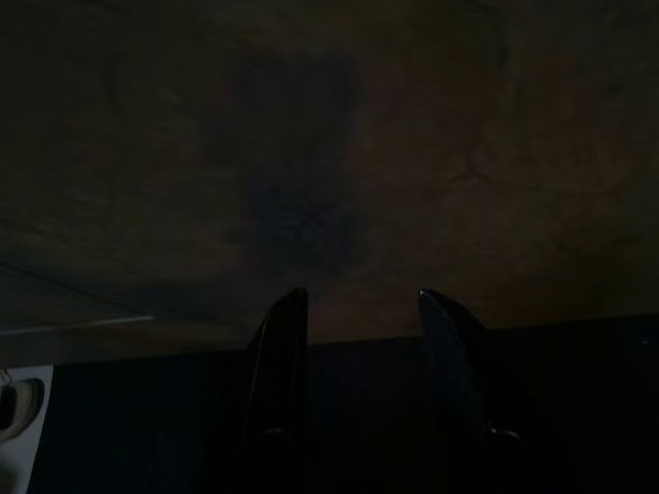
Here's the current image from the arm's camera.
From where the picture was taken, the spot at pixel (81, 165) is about 0.204 m away.
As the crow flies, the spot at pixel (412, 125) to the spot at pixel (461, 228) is 0.126 m.
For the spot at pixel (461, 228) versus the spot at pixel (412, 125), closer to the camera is the spot at pixel (412, 125).
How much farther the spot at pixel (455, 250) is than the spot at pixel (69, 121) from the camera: 0.154 m.
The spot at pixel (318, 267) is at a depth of 0.340 m.
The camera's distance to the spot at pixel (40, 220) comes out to 0.252 m.
